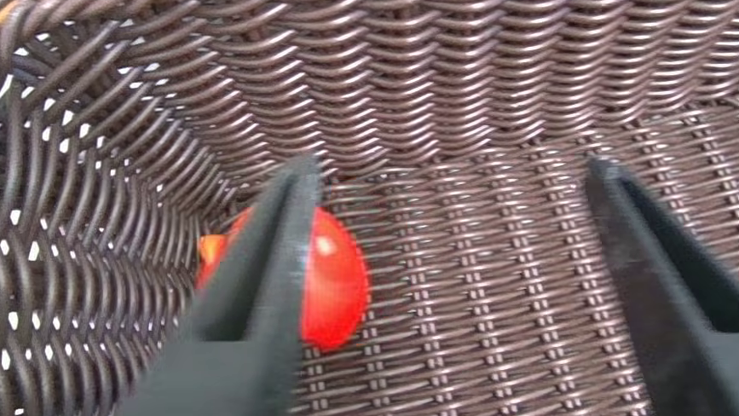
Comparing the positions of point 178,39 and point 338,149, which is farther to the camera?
point 338,149

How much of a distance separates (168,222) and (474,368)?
11.4 centimetres

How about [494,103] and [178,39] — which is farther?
[494,103]

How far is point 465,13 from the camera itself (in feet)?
0.490

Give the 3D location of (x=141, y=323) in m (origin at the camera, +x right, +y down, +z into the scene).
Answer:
(-0.064, 0.032, 0.161)

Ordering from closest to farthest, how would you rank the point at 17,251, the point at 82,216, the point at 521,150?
the point at 17,251 < the point at 82,216 < the point at 521,150

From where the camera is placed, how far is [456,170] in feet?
0.702

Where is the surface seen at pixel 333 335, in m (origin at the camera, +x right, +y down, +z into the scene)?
(-0.011, 0.040, 0.177)

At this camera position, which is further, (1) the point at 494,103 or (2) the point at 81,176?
(1) the point at 494,103

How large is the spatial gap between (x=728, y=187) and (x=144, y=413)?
217mm

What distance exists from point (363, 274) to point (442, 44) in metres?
0.076

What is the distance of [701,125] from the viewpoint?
212 mm

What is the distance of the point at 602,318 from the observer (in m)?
0.195

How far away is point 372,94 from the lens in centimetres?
17.6

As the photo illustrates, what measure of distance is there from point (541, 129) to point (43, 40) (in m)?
0.163

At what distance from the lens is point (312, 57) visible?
156 millimetres

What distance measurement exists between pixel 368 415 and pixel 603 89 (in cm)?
14.3

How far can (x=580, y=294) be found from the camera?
0.649 ft

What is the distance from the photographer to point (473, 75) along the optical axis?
176 millimetres

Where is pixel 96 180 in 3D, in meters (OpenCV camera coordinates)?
(-0.073, -0.008, 0.152)

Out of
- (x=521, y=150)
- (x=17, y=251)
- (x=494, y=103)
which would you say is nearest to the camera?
(x=17, y=251)

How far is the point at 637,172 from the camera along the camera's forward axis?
210mm

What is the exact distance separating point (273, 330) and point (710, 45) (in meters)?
0.183
